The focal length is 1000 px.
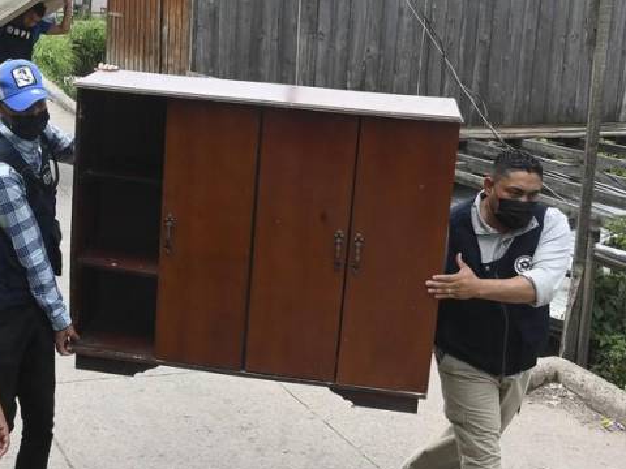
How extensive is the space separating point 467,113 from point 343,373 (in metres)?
9.35

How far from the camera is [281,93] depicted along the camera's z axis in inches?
151

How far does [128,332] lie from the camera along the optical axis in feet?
13.8

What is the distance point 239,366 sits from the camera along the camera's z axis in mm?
3830

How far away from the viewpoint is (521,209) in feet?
12.5

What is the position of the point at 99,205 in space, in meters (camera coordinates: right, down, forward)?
(-0.98, -0.13, 4.56)

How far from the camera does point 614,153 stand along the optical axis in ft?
38.2

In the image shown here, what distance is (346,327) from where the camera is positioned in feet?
12.3

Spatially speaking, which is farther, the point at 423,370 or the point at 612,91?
the point at 612,91

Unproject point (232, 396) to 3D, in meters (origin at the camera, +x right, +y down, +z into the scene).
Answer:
(-0.44, 0.90, 5.55)

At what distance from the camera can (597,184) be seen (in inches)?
367

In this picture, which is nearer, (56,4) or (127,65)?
(56,4)

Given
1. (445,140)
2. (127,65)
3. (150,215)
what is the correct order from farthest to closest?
(127,65)
(150,215)
(445,140)

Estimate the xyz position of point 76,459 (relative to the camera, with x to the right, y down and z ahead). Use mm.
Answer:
(-1109, 1055, 4663)

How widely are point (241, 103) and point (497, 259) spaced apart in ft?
3.83

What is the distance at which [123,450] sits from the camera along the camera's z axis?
479 cm

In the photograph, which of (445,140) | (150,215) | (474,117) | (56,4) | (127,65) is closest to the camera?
(445,140)

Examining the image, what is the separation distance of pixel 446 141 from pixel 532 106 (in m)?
9.50

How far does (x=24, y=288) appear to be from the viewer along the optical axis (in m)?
3.60

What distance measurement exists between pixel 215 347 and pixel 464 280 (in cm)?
96

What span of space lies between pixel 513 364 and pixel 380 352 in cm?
57

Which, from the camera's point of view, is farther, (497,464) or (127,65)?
(127,65)

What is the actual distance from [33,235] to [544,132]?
9793 millimetres
